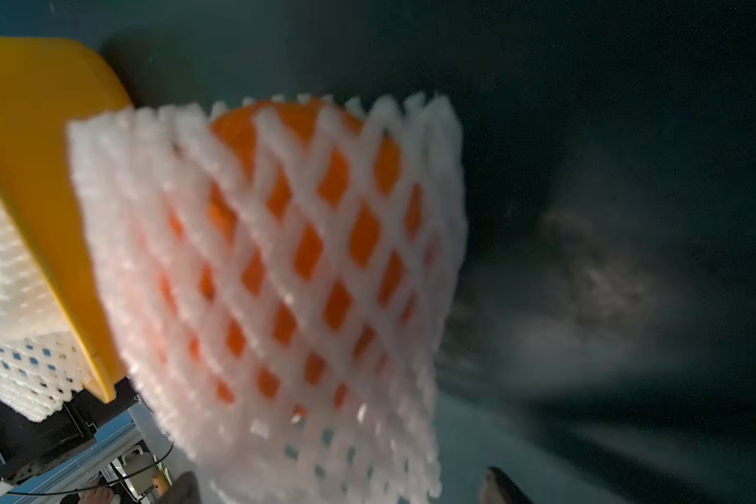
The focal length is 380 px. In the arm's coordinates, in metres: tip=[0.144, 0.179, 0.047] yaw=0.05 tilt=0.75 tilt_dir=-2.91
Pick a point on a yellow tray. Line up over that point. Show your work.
Yellow tray: pixel (5, 90)
Spot straight below the gripper: (333, 498)
Gap right in the image ≈ -0.157 m
Gap up in the image ≈ 0.073 m
Image right, in the arm's axes = (cos(yaw), sin(yaw)) = (cos(0.05), sin(0.05)) = (0.999, 0.050)
Image up, in the arm's axes = (-sin(yaw), cos(yaw)) = (-0.050, 0.999)
Move = gap right · image right + gap up · image up = -0.157 · (0.999, 0.050) + 0.073 · (-0.050, 0.999) = (-0.160, 0.065) m
Target = tip + move = (0.144, 0.179) + (-0.160, 0.065) = (-0.016, 0.244) m
Distance to move = √((-0.160)² + 0.065²) = 0.173 m
Lined up to begin with (within 0.02 m)? 0.173 ≥ 0.02, so no
